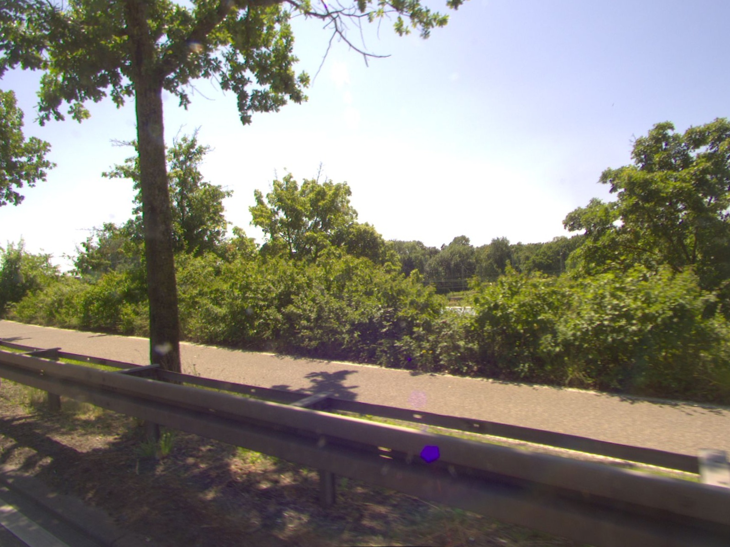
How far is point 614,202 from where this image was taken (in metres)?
10.8

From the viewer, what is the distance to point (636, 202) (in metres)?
9.03

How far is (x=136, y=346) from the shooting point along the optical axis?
9350 millimetres

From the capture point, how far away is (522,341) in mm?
5956

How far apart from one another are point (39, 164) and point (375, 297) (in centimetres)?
1164

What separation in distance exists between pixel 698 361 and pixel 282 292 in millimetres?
6430

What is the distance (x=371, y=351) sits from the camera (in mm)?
7062

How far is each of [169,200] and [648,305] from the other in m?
5.54

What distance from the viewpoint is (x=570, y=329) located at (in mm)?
5307

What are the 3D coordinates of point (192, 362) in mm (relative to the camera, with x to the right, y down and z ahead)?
(-2839, 1421, 7536)

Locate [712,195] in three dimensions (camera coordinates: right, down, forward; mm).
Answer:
(7492, -1621, 9304)

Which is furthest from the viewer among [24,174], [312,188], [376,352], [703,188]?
[24,174]

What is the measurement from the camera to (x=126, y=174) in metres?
14.7

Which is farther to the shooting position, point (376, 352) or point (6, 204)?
point (6, 204)

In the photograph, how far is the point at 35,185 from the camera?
14.7 metres

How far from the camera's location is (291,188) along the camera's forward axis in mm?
12030

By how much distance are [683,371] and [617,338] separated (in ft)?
2.29

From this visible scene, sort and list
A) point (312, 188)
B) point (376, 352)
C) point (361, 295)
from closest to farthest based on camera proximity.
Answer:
point (376, 352), point (361, 295), point (312, 188)

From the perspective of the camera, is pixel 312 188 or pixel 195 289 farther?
pixel 312 188

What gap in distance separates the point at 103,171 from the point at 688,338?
15297 mm

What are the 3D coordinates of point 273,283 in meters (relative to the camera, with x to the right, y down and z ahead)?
(-1.81, 0.20, 9.05)

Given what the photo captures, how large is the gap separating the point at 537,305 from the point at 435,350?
155cm
